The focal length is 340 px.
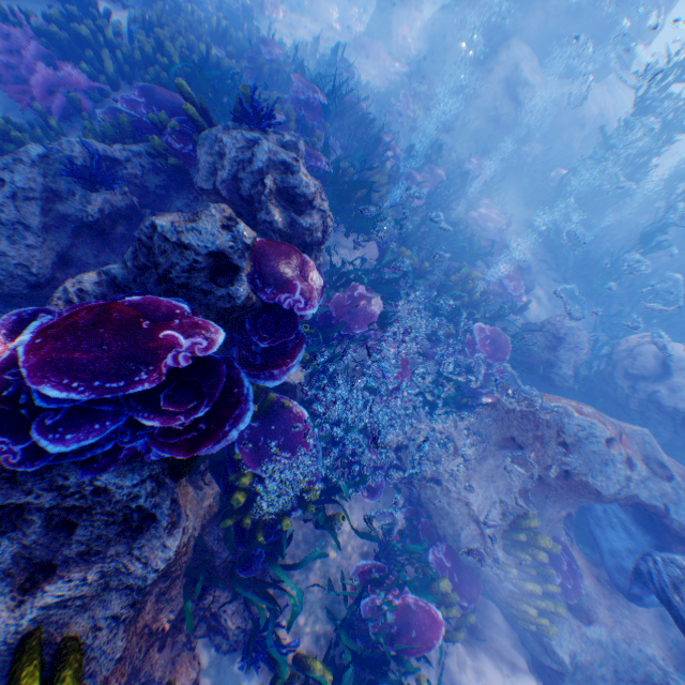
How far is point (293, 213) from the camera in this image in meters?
4.10

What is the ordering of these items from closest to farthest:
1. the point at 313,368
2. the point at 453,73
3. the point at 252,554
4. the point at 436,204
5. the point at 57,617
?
1. the point at 57,617
2. the point at 252,554
3. the point at 313,368
4. the point at 436,204
5. the point at 453,73

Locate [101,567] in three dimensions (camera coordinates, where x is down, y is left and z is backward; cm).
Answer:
(145, 155, -220)

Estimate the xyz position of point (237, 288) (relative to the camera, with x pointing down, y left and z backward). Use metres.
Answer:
(-0.46, 0.90, -2.94)

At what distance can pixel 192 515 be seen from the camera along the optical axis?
10.1ft

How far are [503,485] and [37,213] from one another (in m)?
7.42

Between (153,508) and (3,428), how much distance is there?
1.02 m

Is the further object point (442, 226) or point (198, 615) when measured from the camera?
point (442, 226)

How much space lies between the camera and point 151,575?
2.36 metres

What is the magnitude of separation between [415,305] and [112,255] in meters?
6.22

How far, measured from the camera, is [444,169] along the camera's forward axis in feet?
40.2

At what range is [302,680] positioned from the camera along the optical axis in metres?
4.04

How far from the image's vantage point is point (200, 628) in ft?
11.6

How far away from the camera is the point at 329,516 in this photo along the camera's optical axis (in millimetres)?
4750

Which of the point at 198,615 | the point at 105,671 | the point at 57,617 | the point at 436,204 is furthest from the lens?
the point at 436,204

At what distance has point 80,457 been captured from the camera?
2.20m

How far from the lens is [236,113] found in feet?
14.1

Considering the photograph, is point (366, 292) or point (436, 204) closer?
point (366, 292)

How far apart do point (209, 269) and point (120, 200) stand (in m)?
2.70

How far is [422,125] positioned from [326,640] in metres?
17.1

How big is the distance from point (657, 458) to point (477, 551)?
3.62 meters

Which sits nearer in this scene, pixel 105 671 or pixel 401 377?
pixel 105 671

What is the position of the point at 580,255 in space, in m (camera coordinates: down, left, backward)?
(-3.05, -8.32, -11.97)
